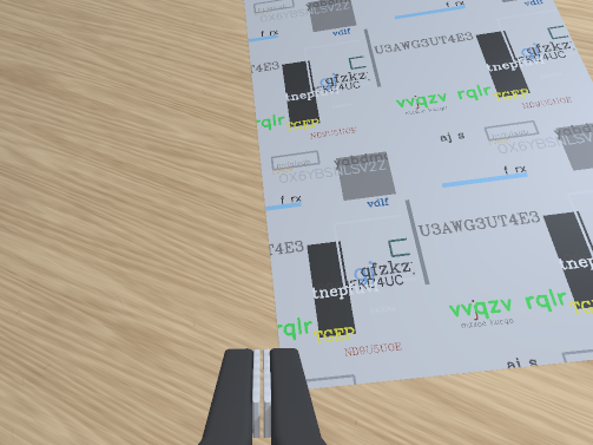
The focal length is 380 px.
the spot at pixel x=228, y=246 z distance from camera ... 21.8 centimeters
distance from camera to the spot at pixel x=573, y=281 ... 20.6 centimeters
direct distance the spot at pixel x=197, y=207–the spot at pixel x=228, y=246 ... 3.2 centimeters
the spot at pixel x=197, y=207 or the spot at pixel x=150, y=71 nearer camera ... the spot at pixel x=197, y=207
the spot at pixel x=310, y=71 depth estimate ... 26.0 centimeters
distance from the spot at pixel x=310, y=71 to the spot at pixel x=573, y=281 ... 19.7 centimeters
